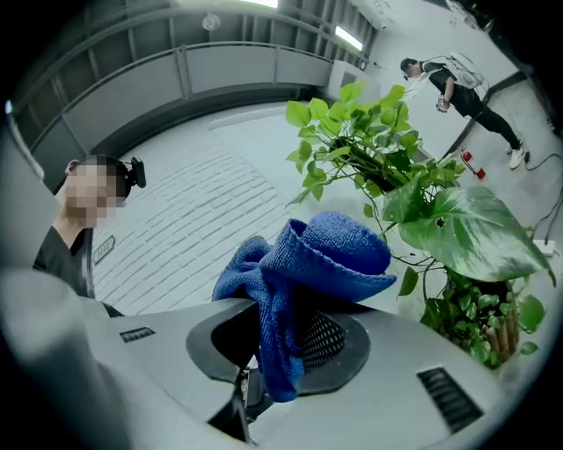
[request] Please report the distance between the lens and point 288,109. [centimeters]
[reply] 46.0 cm
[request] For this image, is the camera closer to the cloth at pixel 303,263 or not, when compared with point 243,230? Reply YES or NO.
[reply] YES
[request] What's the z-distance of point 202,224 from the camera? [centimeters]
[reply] 66.7 cm
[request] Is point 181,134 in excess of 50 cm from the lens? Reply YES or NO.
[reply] YES
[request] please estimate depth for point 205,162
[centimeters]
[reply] 92.2 cm
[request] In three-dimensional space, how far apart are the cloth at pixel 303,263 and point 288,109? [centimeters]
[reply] 63.9 cm
